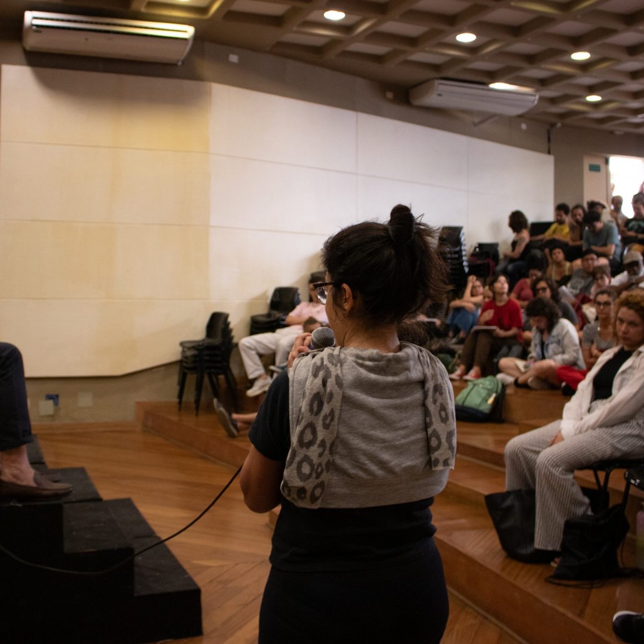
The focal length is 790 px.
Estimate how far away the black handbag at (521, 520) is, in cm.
330.3
